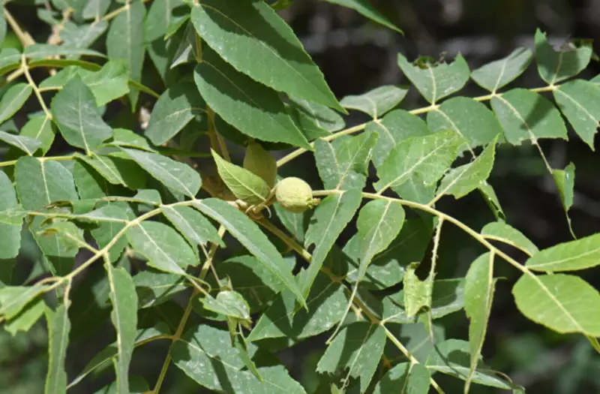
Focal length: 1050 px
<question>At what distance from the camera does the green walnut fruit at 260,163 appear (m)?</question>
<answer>Approximately 0.719 m</answer>
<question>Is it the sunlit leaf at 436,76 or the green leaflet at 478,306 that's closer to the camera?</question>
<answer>The green leaflet</answer>
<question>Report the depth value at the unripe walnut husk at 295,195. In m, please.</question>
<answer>Approximately 0.675 m</answer>
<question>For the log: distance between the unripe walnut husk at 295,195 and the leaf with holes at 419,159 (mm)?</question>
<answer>Approximately 82 mm</answer>
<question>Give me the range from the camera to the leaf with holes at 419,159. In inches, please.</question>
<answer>Approximately 26.4 in</answer>
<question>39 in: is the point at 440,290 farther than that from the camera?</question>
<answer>No</answer>
